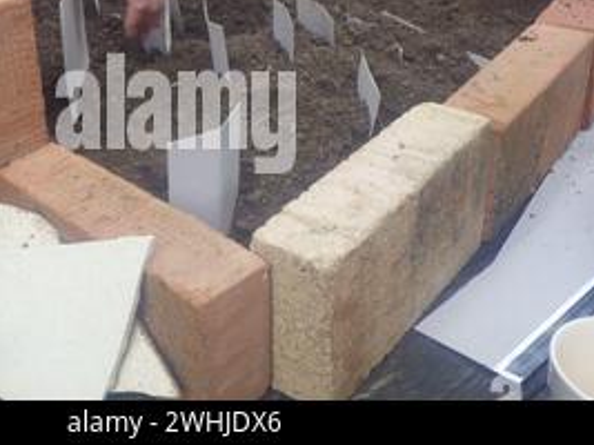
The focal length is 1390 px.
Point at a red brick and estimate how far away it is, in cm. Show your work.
Position in the image: (179, 270)
Edge pixels: (34, 152), (270, 370)
Size in pixels = √((270 - 34)² + (370 - 152)²) = 321 px
True size ≈ 18.0 cm
Distance = focal length × true size / size in pixels = 1390 × 18.0 / 321 = 77.9 cm
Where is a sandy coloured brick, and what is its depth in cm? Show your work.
Position in the image: (374, 248)
Edge pixels: (276, 388), (468, 114)
Size in pixels = √((468 - 276)² + (388 - 114)²) = 335 px
True size ≈ 19.0 cm
Distance = focal length × true size / size in pixels = 1390 × 19.0 / 335 = 78.8 cm
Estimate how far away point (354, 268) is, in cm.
76.0
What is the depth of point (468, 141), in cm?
83.4
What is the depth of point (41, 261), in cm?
81.6
